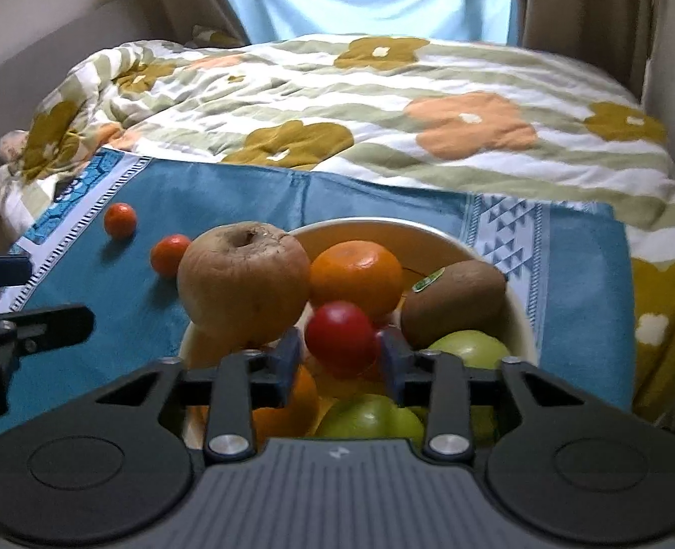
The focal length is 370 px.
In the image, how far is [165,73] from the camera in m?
1.114

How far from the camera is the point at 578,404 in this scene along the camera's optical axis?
68 mm

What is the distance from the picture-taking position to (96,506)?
3.8cm

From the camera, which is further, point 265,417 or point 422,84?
point 422,84

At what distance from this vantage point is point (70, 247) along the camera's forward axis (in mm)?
350

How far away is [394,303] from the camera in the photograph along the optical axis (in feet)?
0.702

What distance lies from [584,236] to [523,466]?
263 millimetres

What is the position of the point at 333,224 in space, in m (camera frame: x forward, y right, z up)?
(0.257, -0.003, 0.035)

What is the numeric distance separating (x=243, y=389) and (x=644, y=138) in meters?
0.888

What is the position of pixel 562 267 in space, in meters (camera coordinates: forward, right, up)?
(0.238, 0.164, 0.002)

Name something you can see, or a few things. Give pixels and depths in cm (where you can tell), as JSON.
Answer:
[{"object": "bowl", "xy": [521, 325], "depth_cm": 18.6}, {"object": "small red fruit", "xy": [340, 338]}]

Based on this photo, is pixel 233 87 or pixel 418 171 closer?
pixel 418 171

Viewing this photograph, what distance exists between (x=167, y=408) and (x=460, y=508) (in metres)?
0.062

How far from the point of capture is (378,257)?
0.702 feet

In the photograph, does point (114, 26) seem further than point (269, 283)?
Yes

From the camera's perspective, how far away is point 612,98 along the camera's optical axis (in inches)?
28.04

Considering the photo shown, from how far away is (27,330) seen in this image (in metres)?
0.111

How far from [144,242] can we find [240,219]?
103mm
